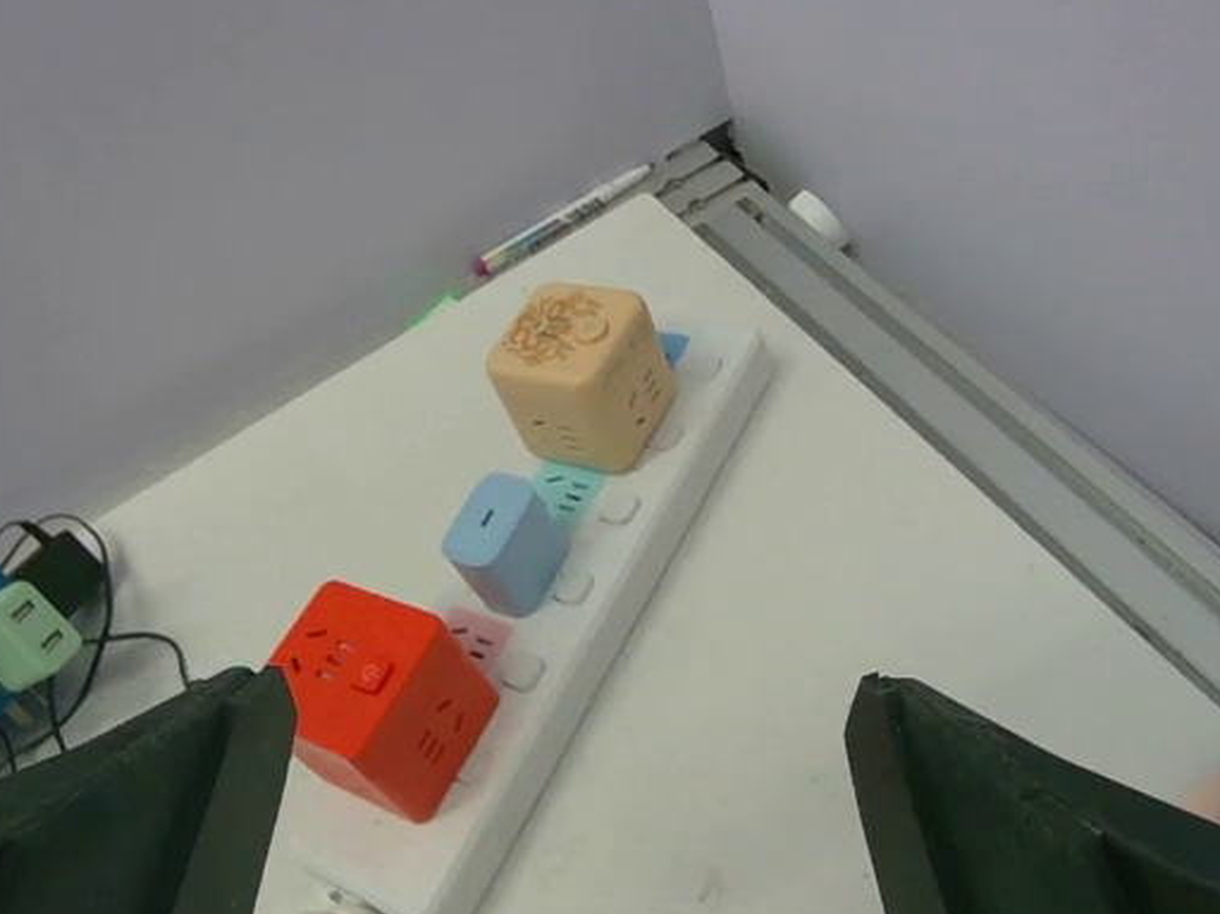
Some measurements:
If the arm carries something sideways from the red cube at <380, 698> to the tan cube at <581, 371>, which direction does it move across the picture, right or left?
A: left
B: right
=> B
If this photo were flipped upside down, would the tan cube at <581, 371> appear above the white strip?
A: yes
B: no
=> B
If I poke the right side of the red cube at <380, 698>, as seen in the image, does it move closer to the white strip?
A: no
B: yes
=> A
